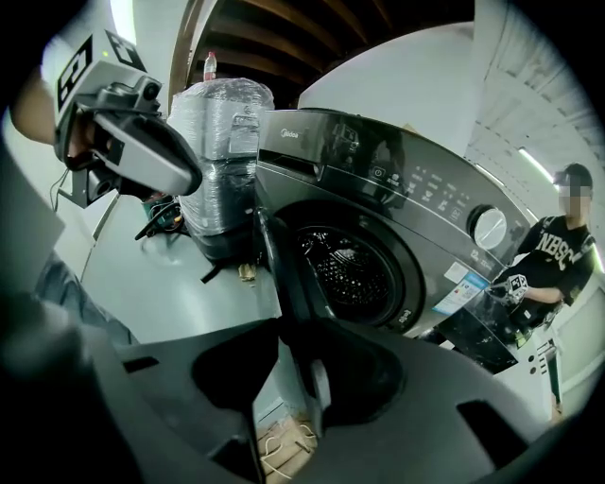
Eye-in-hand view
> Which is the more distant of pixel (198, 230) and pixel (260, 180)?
pixel (198, 230)
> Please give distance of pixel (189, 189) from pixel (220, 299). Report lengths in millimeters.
858 mm
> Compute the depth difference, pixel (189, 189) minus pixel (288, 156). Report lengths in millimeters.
-174 mm
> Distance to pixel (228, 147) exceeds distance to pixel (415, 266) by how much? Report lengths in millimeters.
363 mm
